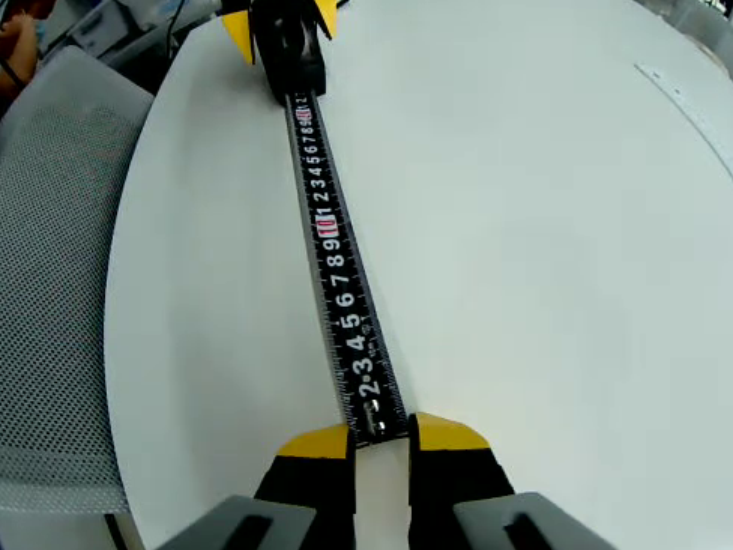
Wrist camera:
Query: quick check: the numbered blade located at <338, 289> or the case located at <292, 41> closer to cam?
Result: The numbered blade.
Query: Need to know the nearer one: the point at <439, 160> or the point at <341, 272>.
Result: The point at <341, 272>.
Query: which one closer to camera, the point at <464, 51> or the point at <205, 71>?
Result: The point at <464, 51>.
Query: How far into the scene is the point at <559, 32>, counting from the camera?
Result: 24.9 centimetres.
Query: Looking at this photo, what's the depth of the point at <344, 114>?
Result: 20.6 centimetres.
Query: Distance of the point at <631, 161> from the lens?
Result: 16.3 centimetres.
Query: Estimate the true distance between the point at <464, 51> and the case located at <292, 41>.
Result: 15.9 centimetres.
